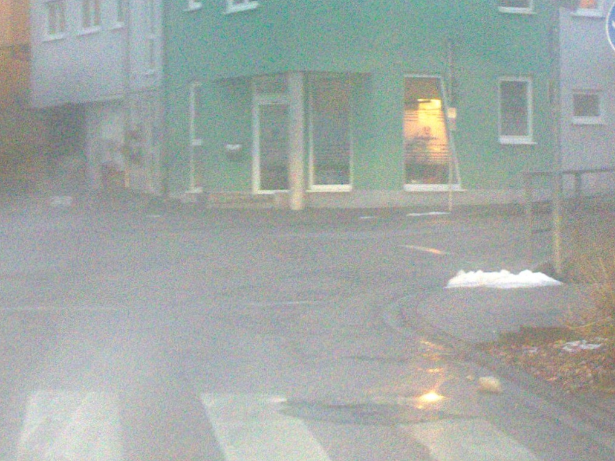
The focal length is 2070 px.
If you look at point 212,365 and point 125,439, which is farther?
point 212,365

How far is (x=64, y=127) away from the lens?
4668 centimetres

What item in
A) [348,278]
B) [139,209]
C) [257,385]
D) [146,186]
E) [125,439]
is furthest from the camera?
[146,186]

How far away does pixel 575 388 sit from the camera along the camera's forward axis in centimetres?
1315

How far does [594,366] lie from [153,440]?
428 centimetres

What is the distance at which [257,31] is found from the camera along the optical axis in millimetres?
44663

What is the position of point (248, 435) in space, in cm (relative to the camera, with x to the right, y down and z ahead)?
(-30, 106, 1080)

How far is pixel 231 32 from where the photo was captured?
150 feet

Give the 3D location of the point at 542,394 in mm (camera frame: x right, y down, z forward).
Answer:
(1458, 1011, 12949)

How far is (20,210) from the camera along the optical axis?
45.1 meters

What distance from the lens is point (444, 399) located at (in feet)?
40.6

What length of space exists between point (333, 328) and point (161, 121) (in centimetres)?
3332

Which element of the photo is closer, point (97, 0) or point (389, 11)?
point (389, 11)

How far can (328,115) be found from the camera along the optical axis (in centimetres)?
4485

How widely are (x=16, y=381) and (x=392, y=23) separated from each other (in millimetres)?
31803

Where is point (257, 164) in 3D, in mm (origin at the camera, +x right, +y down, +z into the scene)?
(-1100, -1458, 45717)

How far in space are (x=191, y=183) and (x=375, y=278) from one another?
24007mm

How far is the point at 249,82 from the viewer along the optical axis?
45.7 meters

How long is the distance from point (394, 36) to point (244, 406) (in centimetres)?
3235

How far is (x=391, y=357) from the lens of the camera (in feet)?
50.1

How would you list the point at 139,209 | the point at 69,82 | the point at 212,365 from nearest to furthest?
1. the point at 212,365
2. the point at 139,209
3. the point at 69,82

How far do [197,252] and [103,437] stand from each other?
17541 millimetres
